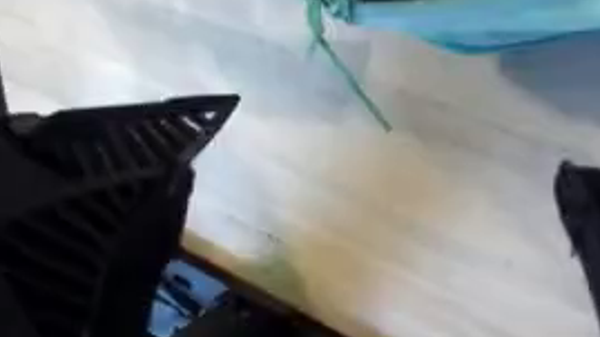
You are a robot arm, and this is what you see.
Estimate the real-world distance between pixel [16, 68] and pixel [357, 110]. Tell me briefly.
As the crow flies, pixel [16, 68] to pixel [357, 110] is 287 millimeters.
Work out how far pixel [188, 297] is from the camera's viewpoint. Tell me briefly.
The estimated depth of pixel [188, 297] from the camera is 511 millimeters.
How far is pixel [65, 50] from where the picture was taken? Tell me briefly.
The estimated depth of pixel [65, 50] from the camera is 528 millimeters.
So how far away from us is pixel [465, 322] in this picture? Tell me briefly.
Measured from the camera, pixel [465, 322] is 396 millimeters away.
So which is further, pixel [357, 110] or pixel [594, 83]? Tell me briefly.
For pixel [357, 110] versus pixel [594, 83], the deeper object is pixel [357, 110].
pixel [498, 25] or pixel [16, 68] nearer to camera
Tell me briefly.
Out of pixel [498, 25] and pixel [16, 68], closest to the camera is pixel [498, 25].
